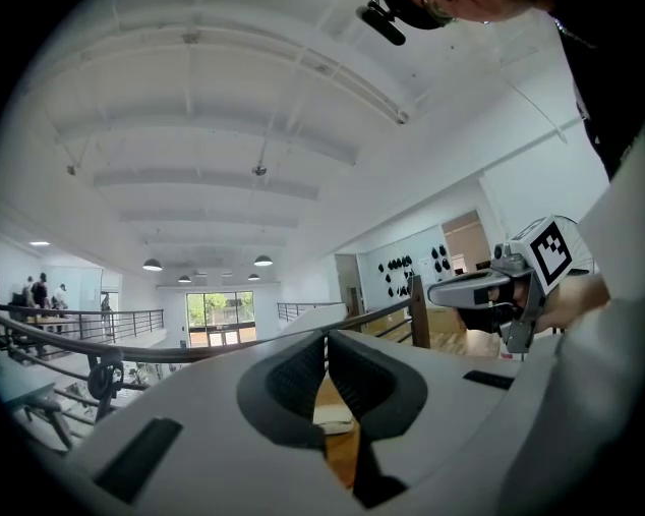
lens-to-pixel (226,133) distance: 158 cm
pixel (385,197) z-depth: 220 cm
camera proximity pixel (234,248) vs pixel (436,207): Pixel (436,207)
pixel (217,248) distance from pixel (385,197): 571 cm
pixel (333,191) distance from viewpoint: 326 cm
